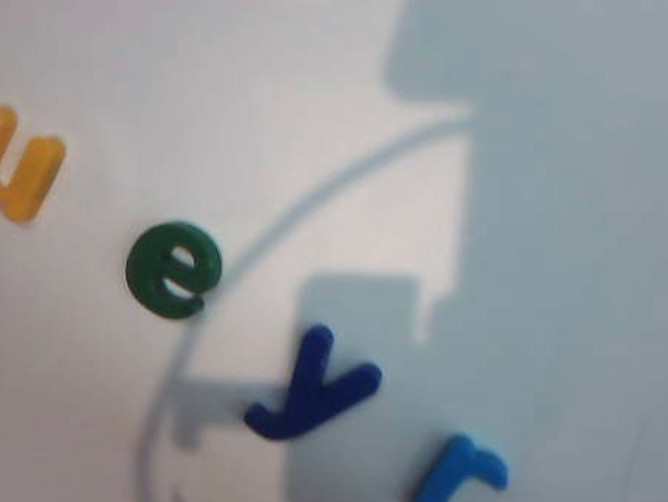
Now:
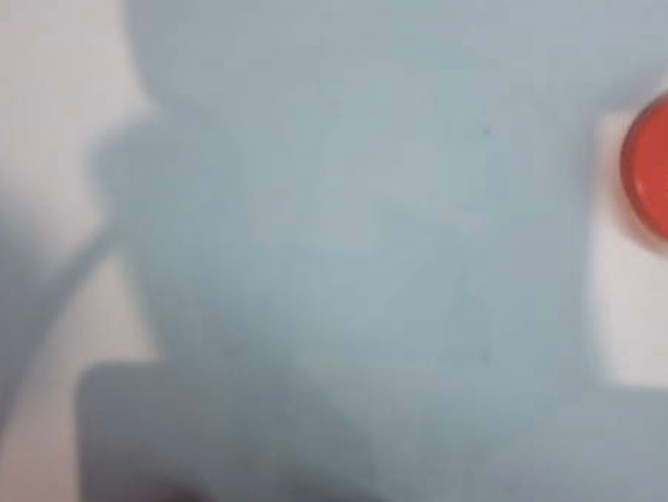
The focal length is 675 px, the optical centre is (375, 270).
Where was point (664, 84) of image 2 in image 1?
out of view
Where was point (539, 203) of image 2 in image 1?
out of view
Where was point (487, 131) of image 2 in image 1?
out of view
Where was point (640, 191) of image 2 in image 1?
out of view
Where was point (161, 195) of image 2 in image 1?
out of view
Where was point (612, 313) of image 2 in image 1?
out of view
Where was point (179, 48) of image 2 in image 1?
out of view
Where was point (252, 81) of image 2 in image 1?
out of view
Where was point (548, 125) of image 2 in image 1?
out of view
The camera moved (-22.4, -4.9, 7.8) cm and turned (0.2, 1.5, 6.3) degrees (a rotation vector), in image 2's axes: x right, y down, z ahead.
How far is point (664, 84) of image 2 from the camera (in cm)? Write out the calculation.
In image 1: out of view, so can't triangulate
Depth by eye ≈ 9.3 cm
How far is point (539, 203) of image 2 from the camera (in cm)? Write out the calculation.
In image 1: out of view, so can't triangulate
Depth by eye ≈ 9.7 cm
